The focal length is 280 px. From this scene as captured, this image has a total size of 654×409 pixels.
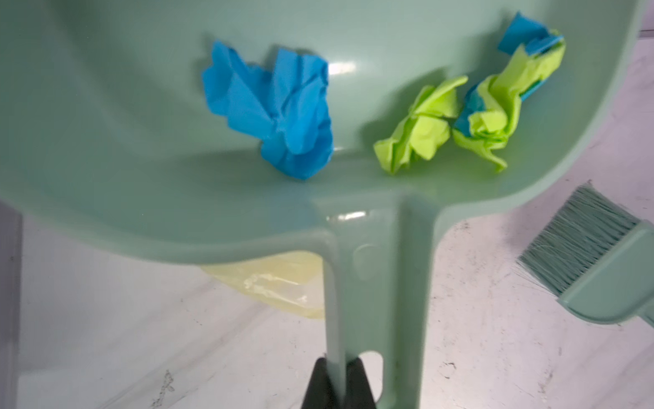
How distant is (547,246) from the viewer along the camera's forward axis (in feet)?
1.142

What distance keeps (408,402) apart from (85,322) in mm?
458

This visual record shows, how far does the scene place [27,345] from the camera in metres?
0.374

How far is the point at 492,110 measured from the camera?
8.5cm

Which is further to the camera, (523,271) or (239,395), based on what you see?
(523,271)

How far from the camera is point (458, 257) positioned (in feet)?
1.301

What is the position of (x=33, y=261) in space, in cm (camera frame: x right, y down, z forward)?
(-39.1, 7.2, 39.3)

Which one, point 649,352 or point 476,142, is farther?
point 649,352

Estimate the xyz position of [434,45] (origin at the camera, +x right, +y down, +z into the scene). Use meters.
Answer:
(0.034, -0.046, 0.088)

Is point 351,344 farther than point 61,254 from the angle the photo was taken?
No

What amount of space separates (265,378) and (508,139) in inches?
15.36

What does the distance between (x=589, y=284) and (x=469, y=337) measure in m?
0.153

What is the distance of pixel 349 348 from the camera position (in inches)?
3.16

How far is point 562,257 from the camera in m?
0.328

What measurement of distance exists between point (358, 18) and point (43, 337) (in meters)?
0.520

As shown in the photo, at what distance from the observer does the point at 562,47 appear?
78 mm

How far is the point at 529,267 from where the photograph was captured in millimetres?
373
